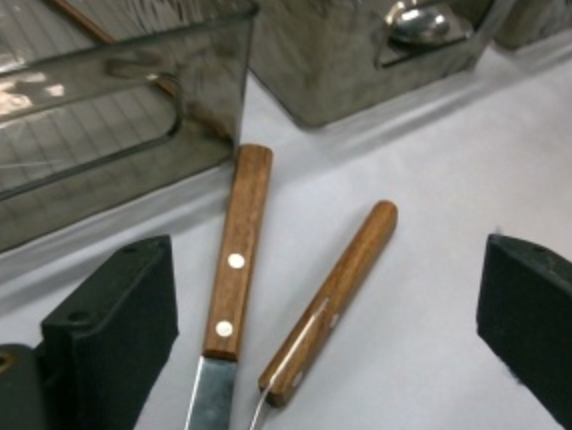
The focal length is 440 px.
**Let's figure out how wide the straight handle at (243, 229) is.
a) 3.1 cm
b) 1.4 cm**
b)

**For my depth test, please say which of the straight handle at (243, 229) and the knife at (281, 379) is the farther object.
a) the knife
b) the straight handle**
b)

